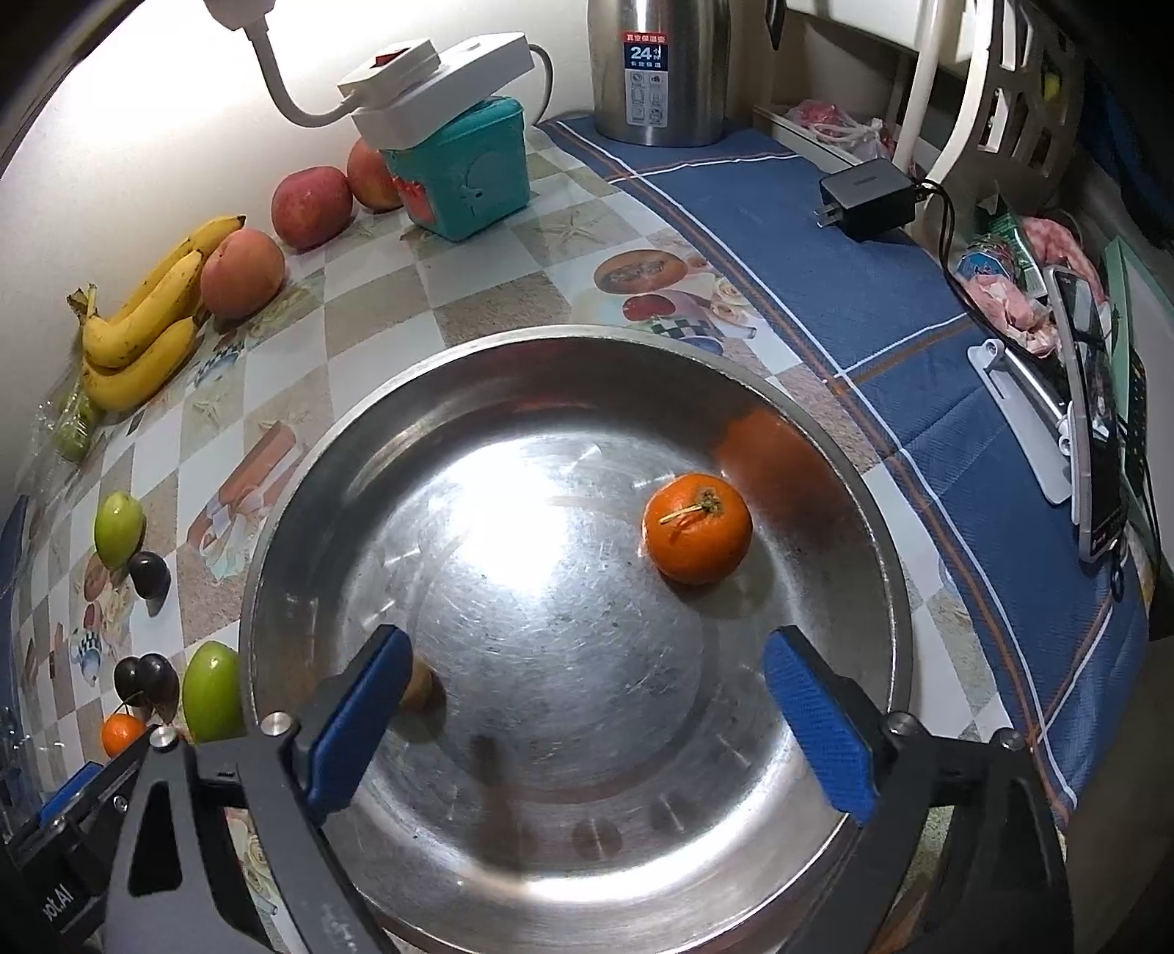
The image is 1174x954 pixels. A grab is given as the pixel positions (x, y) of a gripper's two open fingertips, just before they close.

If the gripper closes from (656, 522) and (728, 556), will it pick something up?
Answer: No

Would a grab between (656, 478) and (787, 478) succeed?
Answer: No

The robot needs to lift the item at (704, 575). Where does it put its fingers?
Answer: [[619, 504], [764, 575]]

